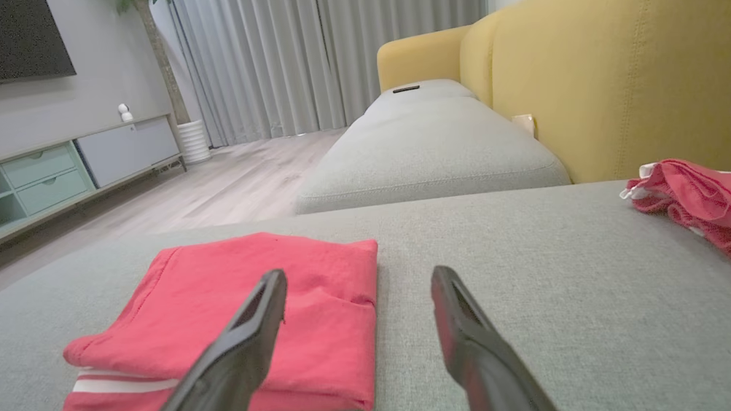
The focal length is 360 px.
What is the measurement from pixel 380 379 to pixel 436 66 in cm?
287.8

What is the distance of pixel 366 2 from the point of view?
11.726 feet

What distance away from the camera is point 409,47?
2827 millimetres

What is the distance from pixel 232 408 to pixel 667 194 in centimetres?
38.6

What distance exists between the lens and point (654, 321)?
0.22 metres

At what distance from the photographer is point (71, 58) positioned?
8.508ft

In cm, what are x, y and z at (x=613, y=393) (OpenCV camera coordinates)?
(13.2, 9.9, 18.0)

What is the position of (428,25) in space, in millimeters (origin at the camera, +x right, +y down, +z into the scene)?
(587, -1669, 3578)

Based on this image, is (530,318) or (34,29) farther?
(34,29)

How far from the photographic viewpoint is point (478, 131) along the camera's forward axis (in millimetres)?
897

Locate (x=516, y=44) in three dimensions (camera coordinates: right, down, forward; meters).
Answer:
(0.456, -0.484, 1.158)

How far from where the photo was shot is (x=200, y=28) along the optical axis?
3.85 metres

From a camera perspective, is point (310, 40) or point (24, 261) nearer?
point (24, 261)

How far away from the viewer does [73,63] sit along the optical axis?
8.525 ft

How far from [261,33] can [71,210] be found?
8.005 ft

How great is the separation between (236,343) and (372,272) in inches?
8.24

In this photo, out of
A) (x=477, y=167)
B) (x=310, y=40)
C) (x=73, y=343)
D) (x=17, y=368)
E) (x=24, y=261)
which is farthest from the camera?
(x=310, y=40)

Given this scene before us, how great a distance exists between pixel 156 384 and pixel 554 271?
0.985 ft

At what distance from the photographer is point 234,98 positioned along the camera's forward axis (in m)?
4.05

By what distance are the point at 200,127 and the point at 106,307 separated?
11.475 ft

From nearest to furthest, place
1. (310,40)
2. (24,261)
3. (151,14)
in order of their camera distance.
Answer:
(24,261) < (151,14) < (310,40)

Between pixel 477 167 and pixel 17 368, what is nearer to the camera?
pixel 17 368

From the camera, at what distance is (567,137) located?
0.75m
